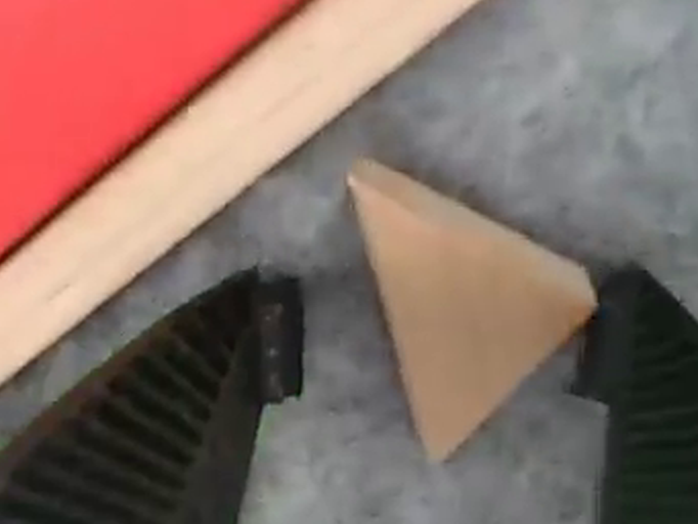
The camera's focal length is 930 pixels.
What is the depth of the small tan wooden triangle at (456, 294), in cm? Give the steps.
Actual size ≈ 2.4 cm
Edge pixels: (386, 314), (574, 263)
Size in pixels = √((574 - 386)² + (314 - 263)²) = 195 px
Depth = focal length · actual size / size in pixels = 930 · 2.4 / 195 = 11.4 cm
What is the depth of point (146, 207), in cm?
10.2
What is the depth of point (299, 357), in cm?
11.5
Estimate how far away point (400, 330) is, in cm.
11.3
